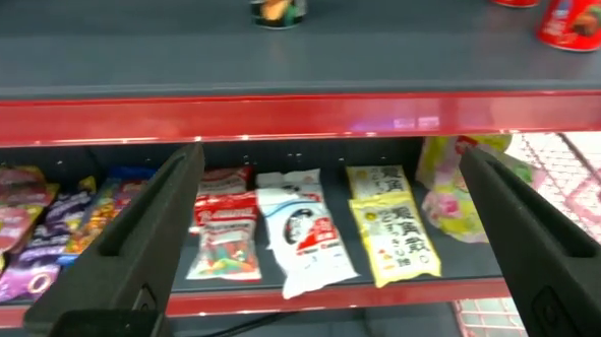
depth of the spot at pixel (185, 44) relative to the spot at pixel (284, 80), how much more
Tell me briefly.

0.062 meters, approximately.

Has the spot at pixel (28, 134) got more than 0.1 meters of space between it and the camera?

Yep

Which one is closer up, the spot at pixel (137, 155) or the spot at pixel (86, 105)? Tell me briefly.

The spot at pixel (86, 105) sits closer.

